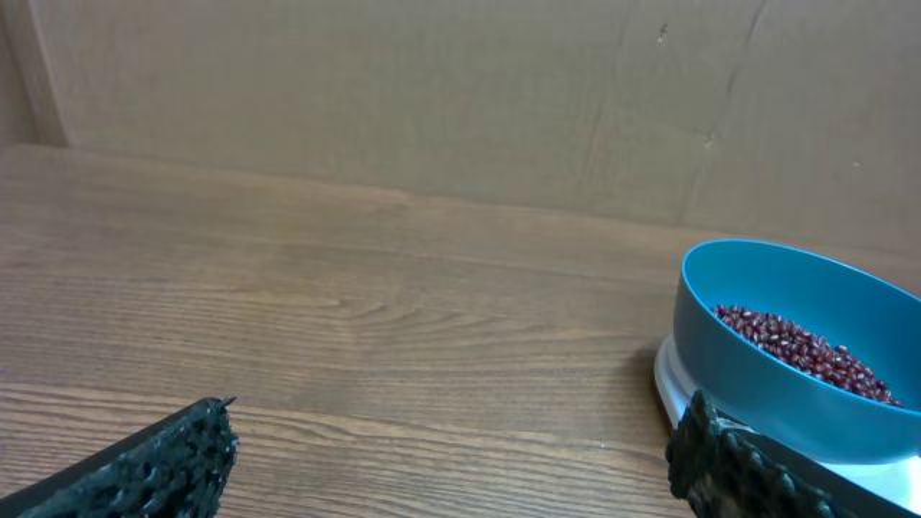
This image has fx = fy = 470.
the bowl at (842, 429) distance from fingertips:
24 cm.
Own-frame vertical TCP shift toward the scale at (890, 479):
Down.
the scale left/right of gripper:
Right.
the scale distance along gripper axis:
12 cm.
